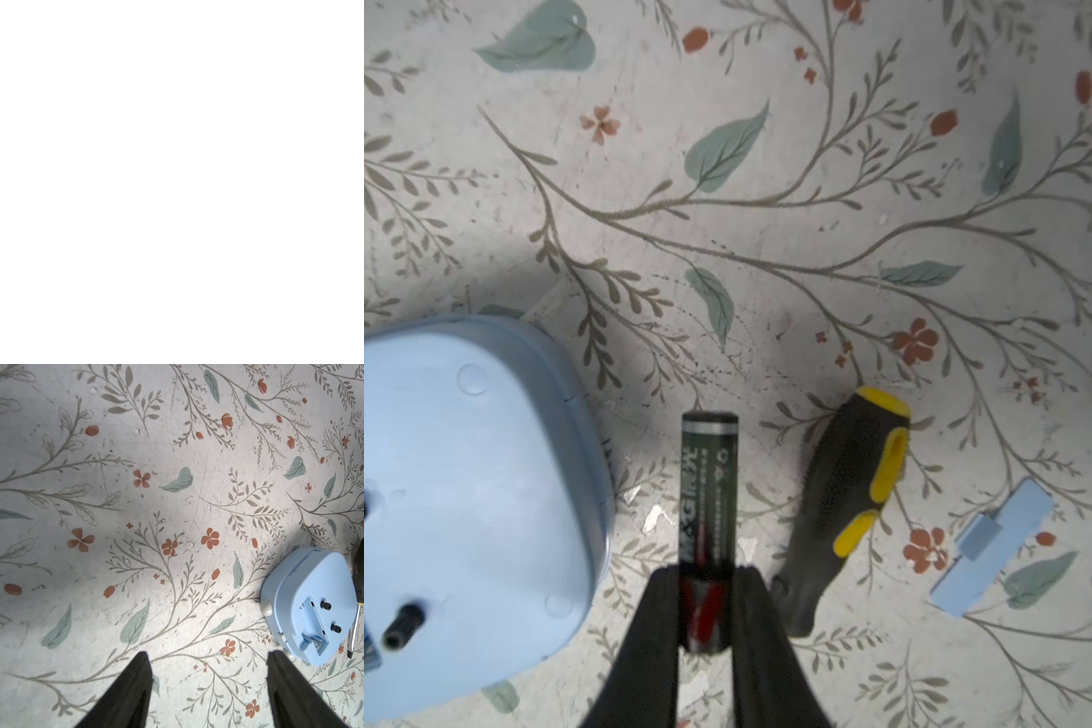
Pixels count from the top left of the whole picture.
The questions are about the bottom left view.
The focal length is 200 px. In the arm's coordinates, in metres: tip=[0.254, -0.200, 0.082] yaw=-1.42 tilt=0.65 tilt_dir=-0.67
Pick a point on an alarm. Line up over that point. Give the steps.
Alarm: pixel (310, 603)
Spot straight below the gripper: (164, 614)
Error right in the picture ≈ 0.120 m
Error up in the picture ≈ -0.001 m
Picture right, in the arm's axes = (cos(yaw), sin(yaw)) = (cos(-1.42), sin(-1.42)) = (0.150, -0.989)
Picture up, in the arm's axes = (-sin(yaw), cos(yaw)) = (0.989, 0.150)
Move = error right * picture right + error up * picture up = 0.120 * (0.150, -0.989) + (-0.001) * (0.989, 0.150) = (0.017, -0.119) m
New position = tip + move = (0.254, -0.200) + (0.017, -0.119) = (0.271, -0.319) m
Length of the move = sqrt(0.017^2 + (-0.119)^2) = 0.120 m
Lined up before the move (within 0.02 m)? 0.120 >= 0.02, so no
